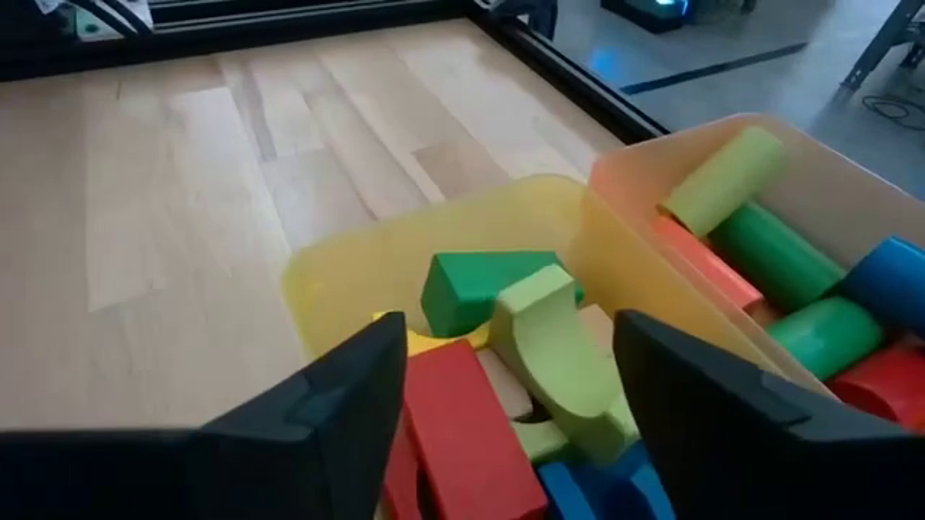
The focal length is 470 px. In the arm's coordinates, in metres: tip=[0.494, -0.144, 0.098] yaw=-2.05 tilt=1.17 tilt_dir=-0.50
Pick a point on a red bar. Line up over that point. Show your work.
Red bar: at (463, 435)
Going straight down, the gripper lands at: (486, 443)
Error right in the picture ≈ -0.007 m
Error up in the picture ≈ 0.003 m
Picture right, in the arm's axes = (cos(yaw), sin(yaw)) = (cos(-2.05), sin(-2.05)) = (-0.461, -0.887)
Picture up, in the arm's axes = (-sin(yaw), cos(yaw)) = (0.887, -0.461)
Move = error right · picture right + error up · picture up = -0.007 · (-0.461, -0.887) + 0.003 · (0.887, -0.461) = (0.006, 0.005) m
Goal = tip + move = (0.494, -0.144) + (0.006, 0.005) = (0.500, -0.139) m
Length of the move = √(0.006² + 0.005²) = 0.008 m
Lined up before the move (within 0.02 m)? 0.008 < 0.02, so yes
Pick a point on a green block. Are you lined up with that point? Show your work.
Green block: at (484, 282)
Going straight down, the gripper lands at: (486, 443)
Error right in the picture ≈ 0.000 m
Error up in the picture ≈ 0.061 m
Picture right, in the arm's axes = (cos(yaw), sin(yaw)) = (cos(-2.05), sin(-2.05)) = (-0.461, -0.887)
Picture up, in the arm's axes = (-sin(yaw), cos(yaw)) = (0.887, -0.461)
Move = error right · picture right + error up · picture up = 0.000 · (-0.461, -0.887) + 0.061 · (0.887, -0.461) = (0.054, -0.028) m
Goal = tip + move = (0.494, -0.144) + (0.054, -0.028) = (0.548, -0.172) m
Length of the move = √(0.054² + (-0.028)²) = 0.061 m
Lined up (within 0.02 m)? 0.061 ≥ 0.02, so no
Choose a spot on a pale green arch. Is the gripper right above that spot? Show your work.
Pale green arch: at (557, 354)
Going straight down, the gripper lands at: (486, 443)
Error right in the picture ≈ 0.025 m
Error up in the picture ≈ 0.031 m
Picture right, in the arm's axes = (cos(yaw), sin(yaw)) = (cos(-2.05), sin(-2.05)) = (-0.461, -0.887)
Picture up, in the arm's axes = (-sin(yaw), cos(yaw)) = (0.887, -0.461)
Move = error right · picture right + error up · picture up = 0.025 · (-0.461, -0.887) + 0.031 · (0.887, -0.461) = (0.016, -0.036) m
Goal = tip + move = (0.494, -0.144) + (0.016, -0.036) = (0.510, -0.180) m
Length of the move = √(0.016² + (-0.036)²) = 0.039 m
Lined up (within 0.02 m)? 0.039 ≥ 0.02, so no
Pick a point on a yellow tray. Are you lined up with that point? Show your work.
Yellow tray: at (349, 260)
Going straight down, the gripper lands at: (486, 443)
Error right in the picture ≈ -0.051 m
Error up in the picture ≈ 0.058 m
Picture right, in the arm's axes = (cos(yaw), sin(yaw)) = (cos(-2.05), sin(-2.05)) = (-0.461, -0.887)
Picture up, in the arm's axes = (-sin(yaw), cos(yaw)) = (0.887, -0.461)
Move = error right · picture right + error up · picture up = -0.051 · (-0.461, -0.887) + 0.058 · (0.887, -0.461) = (0.075, 0.018) m
Goal = tip + move = (0.494, -0.144) + (0.075, 0.018) = (0.569, -0.126) m
Length of the move = √(0.075² + 0.018²) = 0.077 m
Lined up (within 0.02 m)? 0.077 ≥ 0.02, so no
